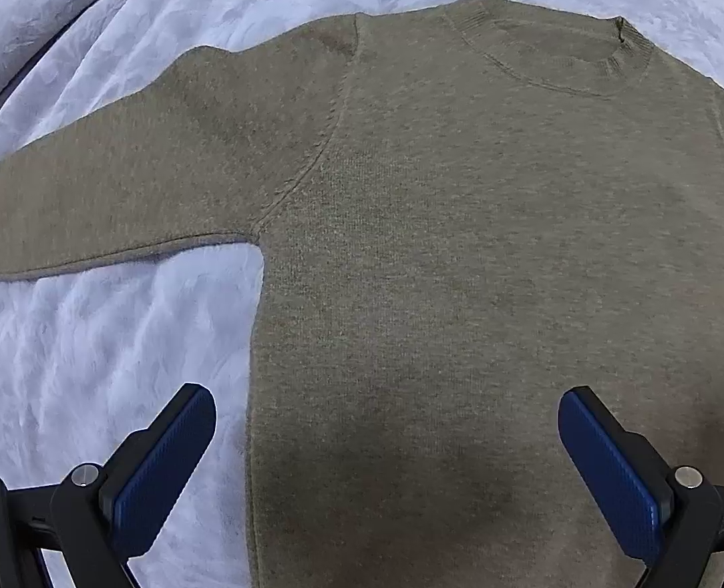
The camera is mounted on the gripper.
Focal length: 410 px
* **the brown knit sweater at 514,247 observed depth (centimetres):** 24.0
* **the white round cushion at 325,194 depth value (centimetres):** white round cushion not visible
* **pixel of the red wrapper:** not visible
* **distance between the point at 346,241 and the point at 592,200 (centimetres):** 16.7
